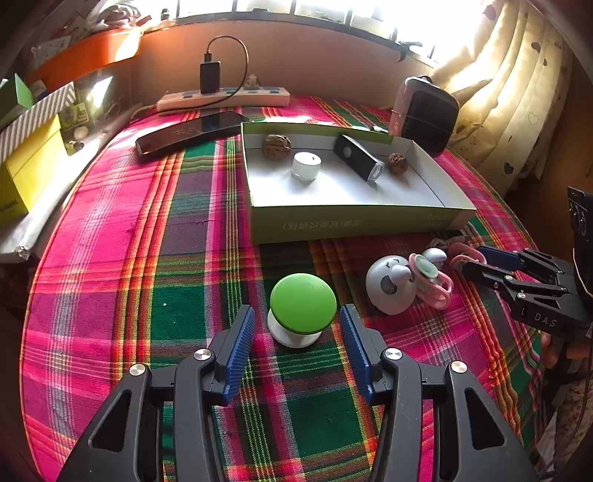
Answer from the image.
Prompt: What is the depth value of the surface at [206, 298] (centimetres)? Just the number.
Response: 13.4

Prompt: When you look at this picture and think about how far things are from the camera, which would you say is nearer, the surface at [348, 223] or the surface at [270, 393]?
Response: surface at [270, 393]

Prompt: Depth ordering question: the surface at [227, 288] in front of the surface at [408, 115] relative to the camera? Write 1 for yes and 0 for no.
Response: 1

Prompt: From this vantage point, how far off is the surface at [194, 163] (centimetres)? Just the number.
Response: 21.8

